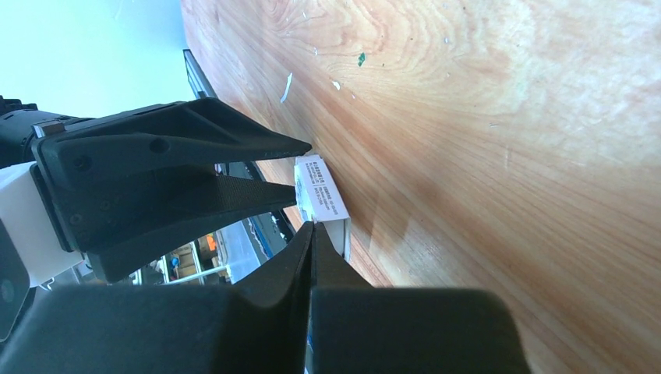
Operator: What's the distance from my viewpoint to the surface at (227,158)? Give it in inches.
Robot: 7.2 inches.
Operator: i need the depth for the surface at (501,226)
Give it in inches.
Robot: 3.6 inches.
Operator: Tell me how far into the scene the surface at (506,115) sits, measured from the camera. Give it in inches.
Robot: 3.3 inches.
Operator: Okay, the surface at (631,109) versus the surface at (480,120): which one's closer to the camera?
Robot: The surface at (631,109).
